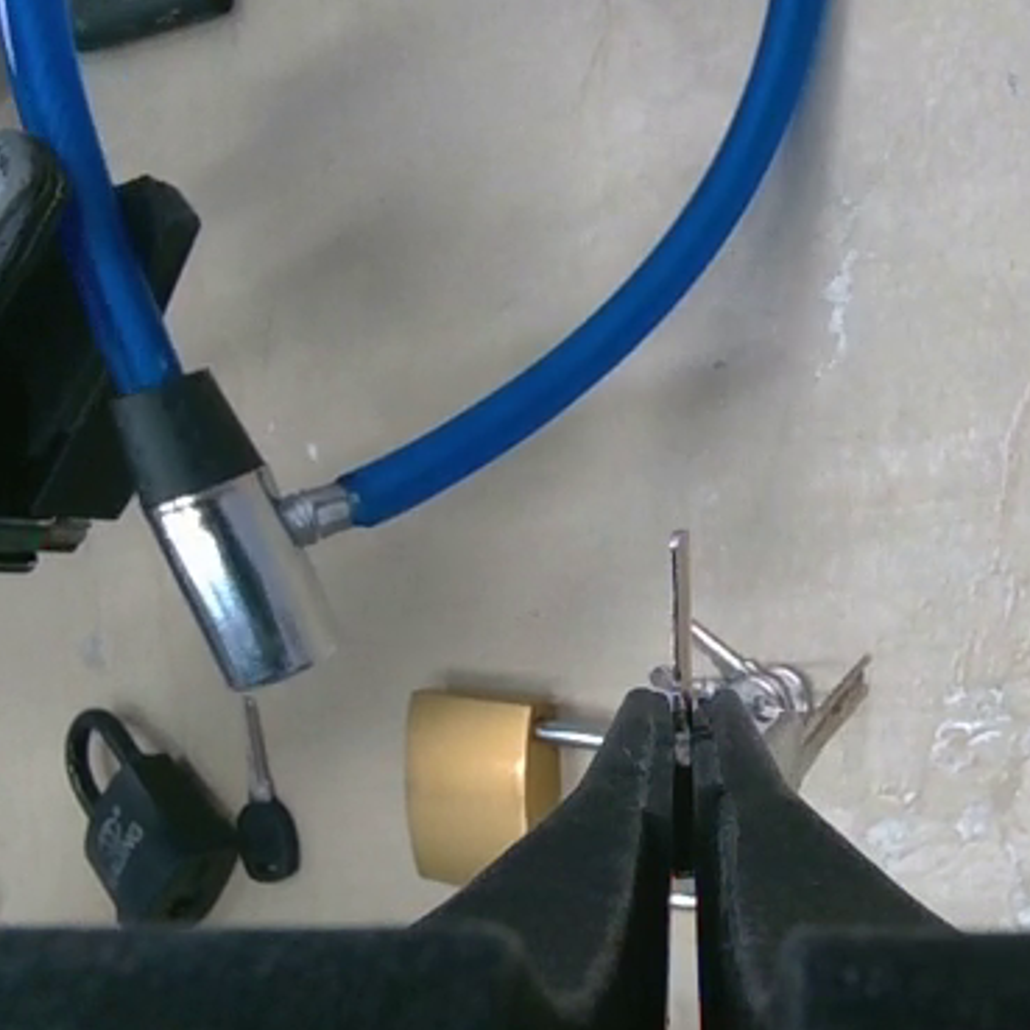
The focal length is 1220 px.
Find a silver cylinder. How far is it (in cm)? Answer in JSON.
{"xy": [244, 570], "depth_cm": 22.5}
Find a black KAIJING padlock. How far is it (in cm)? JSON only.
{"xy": [160, 852], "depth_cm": 41.2}
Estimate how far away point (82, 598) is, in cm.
46.5
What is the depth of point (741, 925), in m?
0.078
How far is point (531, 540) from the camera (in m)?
0.343
